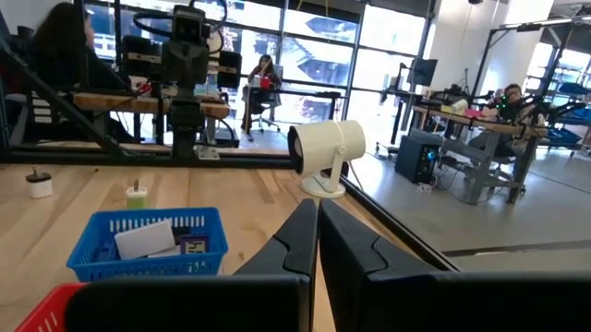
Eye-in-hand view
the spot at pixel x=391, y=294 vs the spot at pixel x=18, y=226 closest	the spot at pixel x=391, y=294
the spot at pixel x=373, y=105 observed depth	4.5m
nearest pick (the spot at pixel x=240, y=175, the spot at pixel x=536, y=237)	the spot at pixel x=240, y=175
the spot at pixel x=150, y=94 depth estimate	1.6m
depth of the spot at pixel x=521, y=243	2.3m
